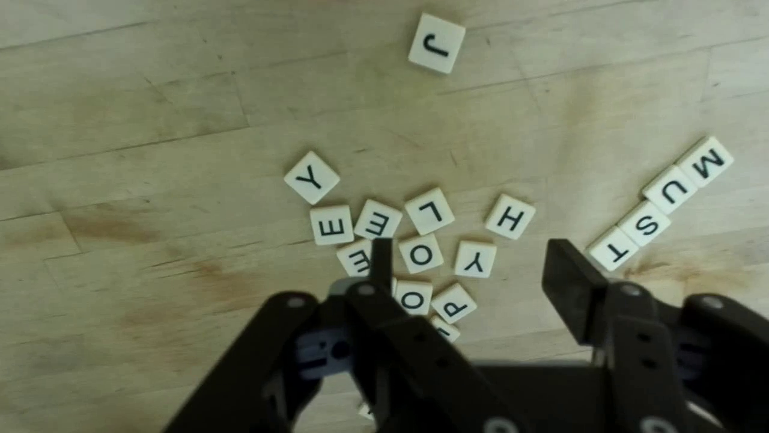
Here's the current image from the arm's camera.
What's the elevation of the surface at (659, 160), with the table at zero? 0.0 cm
